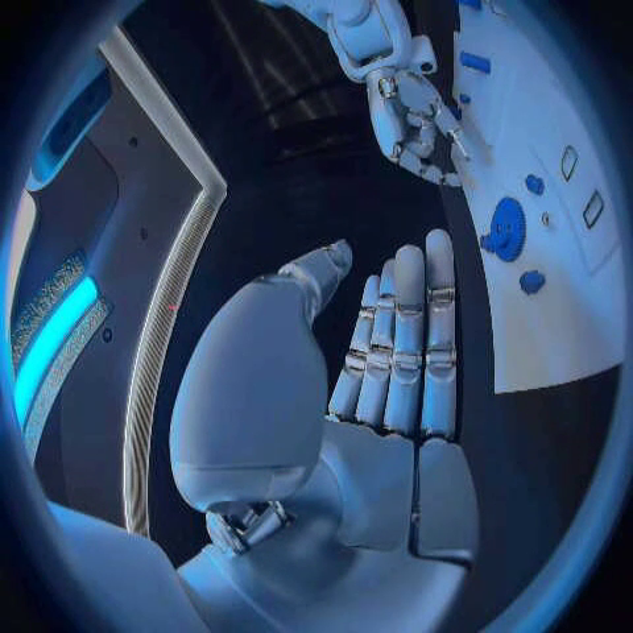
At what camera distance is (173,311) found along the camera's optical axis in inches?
35.94

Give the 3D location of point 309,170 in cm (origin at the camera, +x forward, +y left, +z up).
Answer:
(99.9, 6.8, 74.5)

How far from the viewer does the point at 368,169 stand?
0.856 m

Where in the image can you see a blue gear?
(507, 228)

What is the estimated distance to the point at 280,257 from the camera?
2.732ft

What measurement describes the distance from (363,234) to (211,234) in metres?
1.078

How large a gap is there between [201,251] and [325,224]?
93.1 cm

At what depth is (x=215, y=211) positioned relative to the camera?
1.175 meters

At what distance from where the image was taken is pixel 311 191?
3.028 feet

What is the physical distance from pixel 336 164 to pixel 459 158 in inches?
35.18

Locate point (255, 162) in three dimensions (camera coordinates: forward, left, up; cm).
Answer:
(120.6, 53.4, 101.1)

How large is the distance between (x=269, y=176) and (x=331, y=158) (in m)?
0.467

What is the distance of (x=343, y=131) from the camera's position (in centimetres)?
96.8

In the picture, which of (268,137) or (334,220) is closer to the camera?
(334,220)

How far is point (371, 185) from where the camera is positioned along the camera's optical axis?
0.813 meters

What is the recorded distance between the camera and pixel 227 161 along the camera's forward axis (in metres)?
1.171
